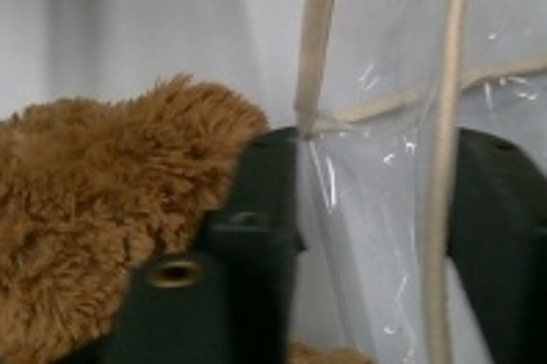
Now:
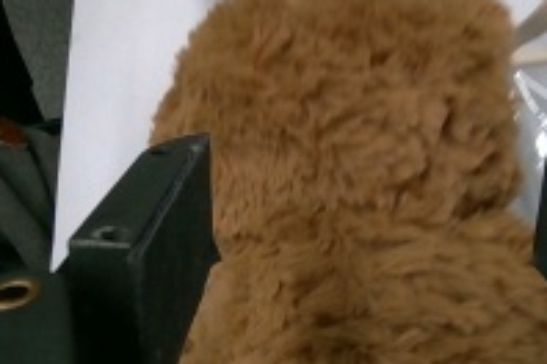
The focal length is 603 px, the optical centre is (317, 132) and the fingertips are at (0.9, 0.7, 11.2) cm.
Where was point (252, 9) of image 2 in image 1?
out of view
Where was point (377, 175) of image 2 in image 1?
[88, 311]
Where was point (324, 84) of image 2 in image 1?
[32, 235]
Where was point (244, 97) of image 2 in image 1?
out of view
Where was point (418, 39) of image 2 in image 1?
[133, 173]
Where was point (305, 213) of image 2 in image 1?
[28, 352]
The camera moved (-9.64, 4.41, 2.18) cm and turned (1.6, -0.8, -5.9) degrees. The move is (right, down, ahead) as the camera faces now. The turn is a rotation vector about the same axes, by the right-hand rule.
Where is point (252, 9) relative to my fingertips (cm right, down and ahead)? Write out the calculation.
In image 1: out of view, so can't triangulate
Depth by eye ~ 19.6 cm
Right of the camera = (x - centre x) * depth / focal length = (252 - 317) * 19.6 / 603 = -2.1 cm
Down from the camera = (y - centre y) * depth / focal length = (9 - 132) * 19.6 / 603 = -4.0 cm
From the fingertips = (right, down, depth) - fingertips = (-2.1, -4.0, 19.6) - (0.9, 0.7, 11.2) = (-3.0, -4.7, 8.4) cm
Between the fingers? no
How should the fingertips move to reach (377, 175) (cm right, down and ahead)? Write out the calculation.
In image 1: (88, 311)
Lens distortion: small
With the camera's turn undone = (88, 311) rotated by (-1.6, 0.8, 5.9) degrees = (78, 304)
Parallax in x = 78 - 377 = -299 px
Pixels from centre = 78 - 317 = -239 px
Depth = (focal length * move right - pixels from centre * move ahead) / parallax = (603 * (-9.64) - (-239) * 2.18) / (-299) = (-5812.92 - (-521.02)) / (-299) = -5291.9 / (-299) = 17.7 cm
Right of the camera = (x - centre x) * depth / focal length = (377 - 317) * 17.7 / 603 = 1.8 cm
Down from the camera = (y - centre y) * depth / focal length = (175 - 132) * 17.7 / 603 = 1.3 cm
From the fingertips = (right, down, depth) - fingertips = (1.8, 1.3, 17.7) - (0.9, 0.7, 11.2) = (0.9, 0.6, 6.5) cm
Between the fingers? no
